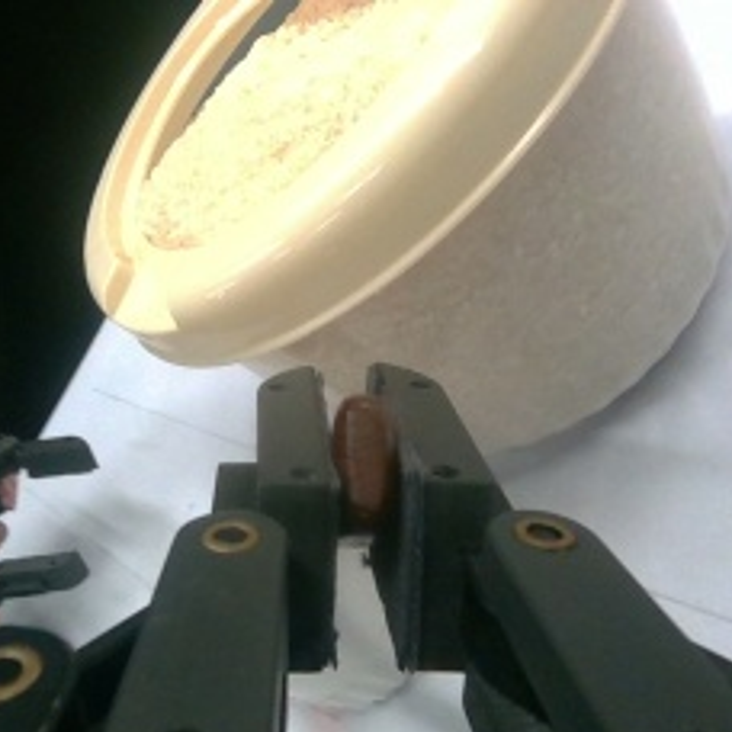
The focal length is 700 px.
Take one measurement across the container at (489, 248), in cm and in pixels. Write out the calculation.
Real span ≈ 20.6 cm
Edges: (88, 224), (723, 224)
Span in the image = 723 - 88 = 635 px
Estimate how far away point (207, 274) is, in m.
0.170
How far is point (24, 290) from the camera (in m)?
1.161
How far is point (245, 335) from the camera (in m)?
0.174
